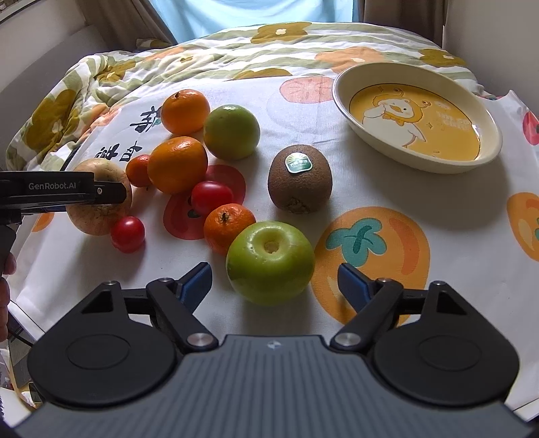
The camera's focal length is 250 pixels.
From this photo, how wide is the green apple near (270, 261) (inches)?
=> 1.8 inches, roughly.
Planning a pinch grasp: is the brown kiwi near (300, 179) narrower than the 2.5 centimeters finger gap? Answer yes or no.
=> No.
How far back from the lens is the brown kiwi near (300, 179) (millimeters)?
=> The brown kiwi near (300, 179) sits about 173 millimeters away.
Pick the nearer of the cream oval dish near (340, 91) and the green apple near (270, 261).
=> That's the green apple.
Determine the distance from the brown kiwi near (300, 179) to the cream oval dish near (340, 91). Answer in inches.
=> Roughly 5.5 inches in a straight line.
